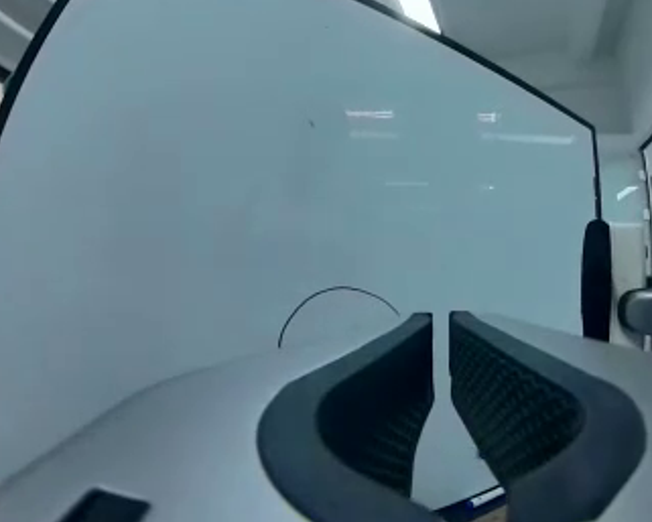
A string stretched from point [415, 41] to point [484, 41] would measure 269.2 cm.
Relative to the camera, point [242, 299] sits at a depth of 40.1 cm.
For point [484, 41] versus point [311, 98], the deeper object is point [484, 41].
